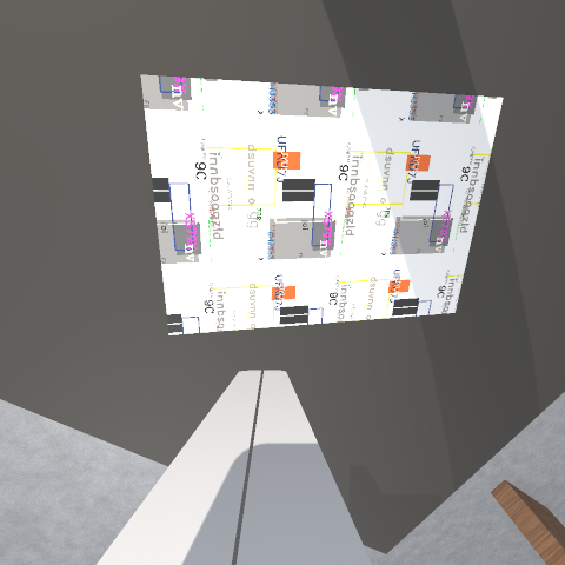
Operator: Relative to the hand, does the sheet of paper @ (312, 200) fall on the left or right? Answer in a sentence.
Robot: Aligning the TCP with the sheet of paper @ (312, 200) requires a shift to the right.
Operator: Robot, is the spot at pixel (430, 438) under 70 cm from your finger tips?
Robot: yes
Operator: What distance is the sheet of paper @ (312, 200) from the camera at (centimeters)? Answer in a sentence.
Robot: Along the camera's viewing axis, the sheet of paper @ (312, 200) is 31.8 cm out.
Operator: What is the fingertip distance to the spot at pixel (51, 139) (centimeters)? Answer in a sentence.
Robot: The distance from the fingertips to the spot at pixel (51, 139) is 25.7 cm.
